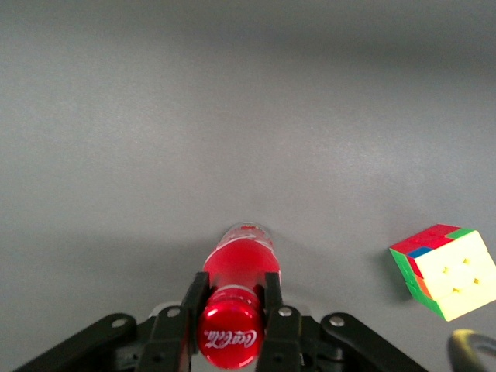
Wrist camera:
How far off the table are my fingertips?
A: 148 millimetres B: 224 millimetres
A
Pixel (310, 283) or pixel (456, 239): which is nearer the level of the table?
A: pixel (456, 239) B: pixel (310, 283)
B
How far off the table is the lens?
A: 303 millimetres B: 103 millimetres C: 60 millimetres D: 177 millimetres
A
